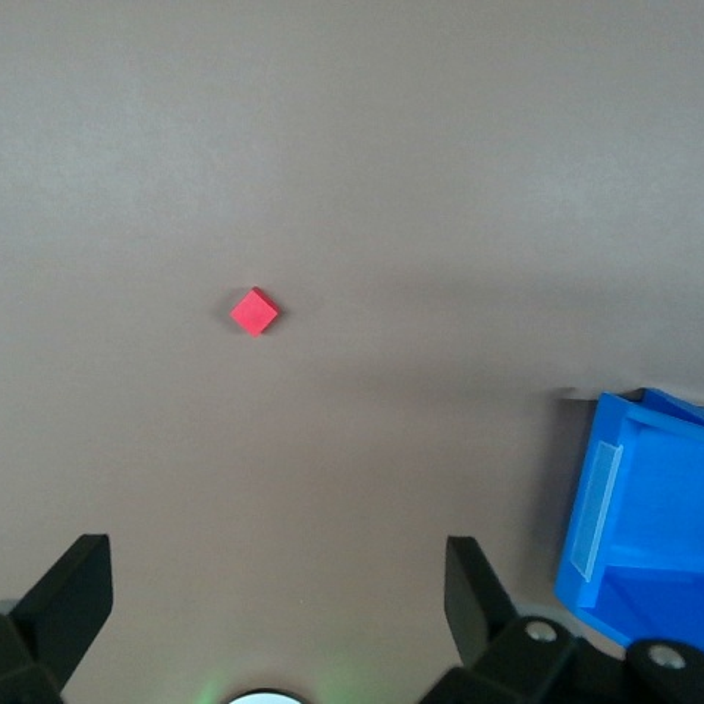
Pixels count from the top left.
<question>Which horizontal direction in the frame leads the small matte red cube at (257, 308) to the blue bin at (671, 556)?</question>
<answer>right</answer>
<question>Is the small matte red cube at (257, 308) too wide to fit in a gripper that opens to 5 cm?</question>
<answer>No.</answer>
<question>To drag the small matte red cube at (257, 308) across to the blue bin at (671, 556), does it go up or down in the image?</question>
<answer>down</answer>
